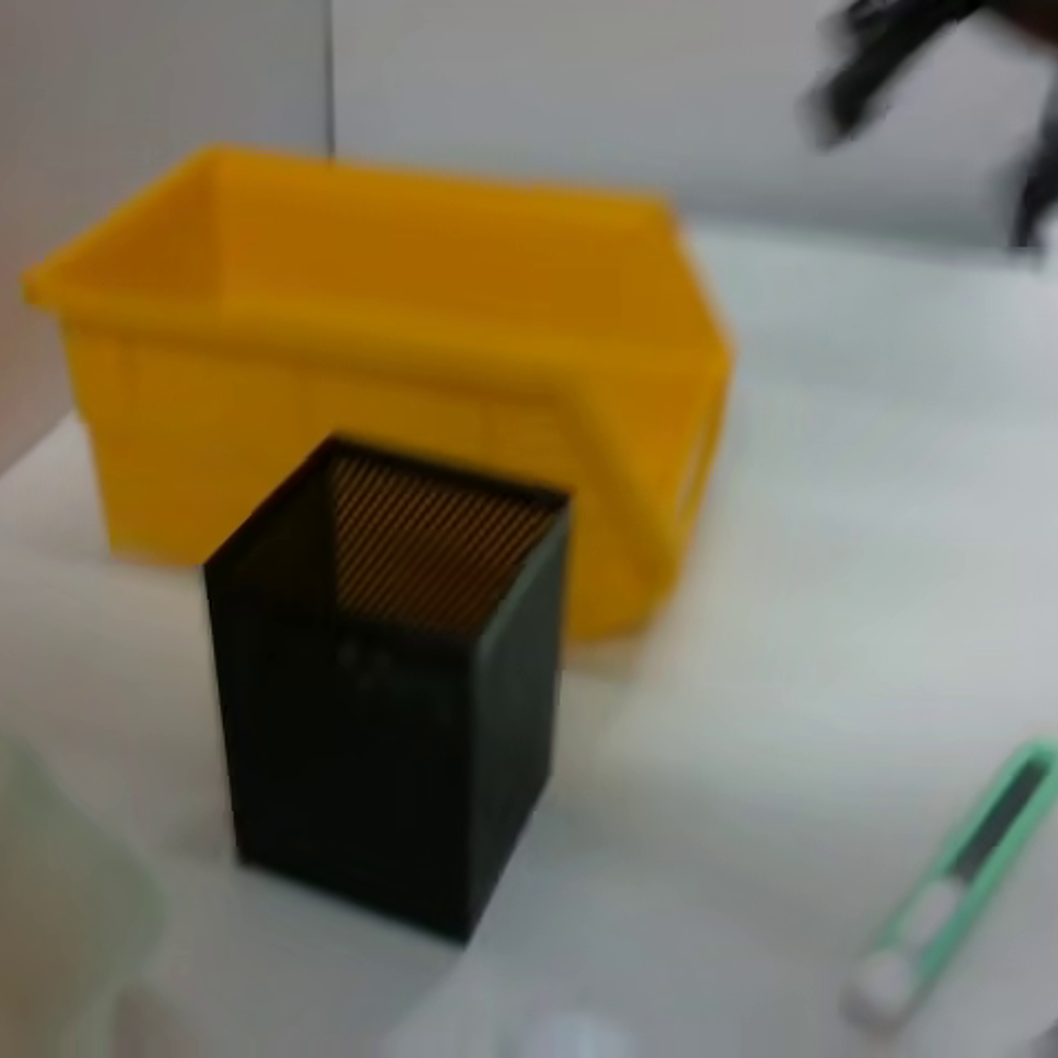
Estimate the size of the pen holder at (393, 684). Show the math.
Real size ≈ 12.2 cm
Edge pixels: (323, 891), (427, 458)
Apparent size = sqrt((427 - 323)^2 + (891 - 458)^2) = 445 px
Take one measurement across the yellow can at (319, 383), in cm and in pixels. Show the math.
Real size ≈ 23.8 cm
Edge pixels: (67, 354), (719, 431)
Apparent size = sqrt((719 - 67)^2 + (431 - 354)^2) = 657 px
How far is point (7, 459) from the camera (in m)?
0.554
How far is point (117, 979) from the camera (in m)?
0.301
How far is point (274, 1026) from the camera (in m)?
0.342
